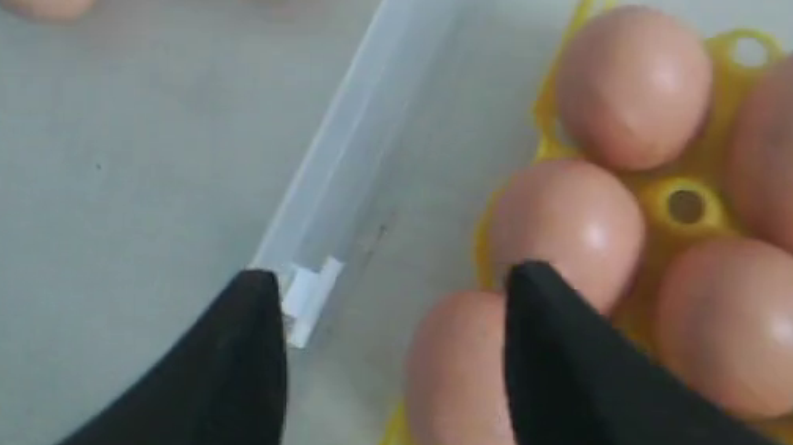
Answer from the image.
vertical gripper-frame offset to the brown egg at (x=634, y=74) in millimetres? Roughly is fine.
up 12 mm
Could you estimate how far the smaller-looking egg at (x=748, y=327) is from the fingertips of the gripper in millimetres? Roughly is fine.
99 mm
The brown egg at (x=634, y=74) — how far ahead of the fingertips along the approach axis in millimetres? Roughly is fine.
91 mm
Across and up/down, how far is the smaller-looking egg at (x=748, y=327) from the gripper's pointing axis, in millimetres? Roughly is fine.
right 81 mm and down 34 mm
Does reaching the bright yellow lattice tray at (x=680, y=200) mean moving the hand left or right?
right
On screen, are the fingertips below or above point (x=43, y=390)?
above
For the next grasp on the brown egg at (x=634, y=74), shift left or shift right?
right
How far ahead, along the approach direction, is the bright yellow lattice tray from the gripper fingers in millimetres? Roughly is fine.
88 mm
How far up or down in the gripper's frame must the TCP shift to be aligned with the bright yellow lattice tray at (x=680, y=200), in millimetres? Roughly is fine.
down 24 mm
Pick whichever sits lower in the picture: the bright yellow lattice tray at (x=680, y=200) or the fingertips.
the fingertips
